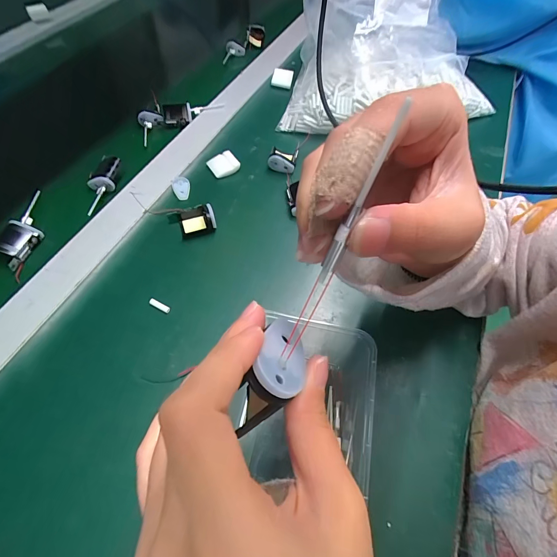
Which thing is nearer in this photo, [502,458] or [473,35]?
[502,458]

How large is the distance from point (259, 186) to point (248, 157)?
0.192 ft

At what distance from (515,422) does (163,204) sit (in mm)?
402

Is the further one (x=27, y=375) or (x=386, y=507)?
(x=27, y=375)

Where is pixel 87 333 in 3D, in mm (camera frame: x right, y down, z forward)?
(-184, 53, 309)

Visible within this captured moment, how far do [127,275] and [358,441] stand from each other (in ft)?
0.89

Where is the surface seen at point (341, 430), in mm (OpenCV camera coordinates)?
(52, 125, 264)

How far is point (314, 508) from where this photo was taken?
0.10 metres

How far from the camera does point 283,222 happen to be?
401mm

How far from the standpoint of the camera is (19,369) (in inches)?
11.41

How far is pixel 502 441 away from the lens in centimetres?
22.9

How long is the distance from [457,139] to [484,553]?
25.7 cm

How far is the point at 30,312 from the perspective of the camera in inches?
12.53

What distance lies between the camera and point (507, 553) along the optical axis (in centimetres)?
19.4

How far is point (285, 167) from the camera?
17.05 inches

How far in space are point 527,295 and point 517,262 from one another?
0.090 feet

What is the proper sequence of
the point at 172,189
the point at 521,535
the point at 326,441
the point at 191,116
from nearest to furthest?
1. the point at 326,441
2. the point at 521,535
3. the point at 172,189
4. the point at 191,116

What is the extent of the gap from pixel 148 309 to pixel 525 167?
0.83 meters

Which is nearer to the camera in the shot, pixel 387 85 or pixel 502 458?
pixel 502 458

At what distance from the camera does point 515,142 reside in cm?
67.2

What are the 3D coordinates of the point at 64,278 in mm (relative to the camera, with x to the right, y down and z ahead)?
(-227, 0, 341)

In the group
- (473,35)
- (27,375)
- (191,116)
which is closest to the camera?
(27,375)

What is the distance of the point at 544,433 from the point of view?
206 mm
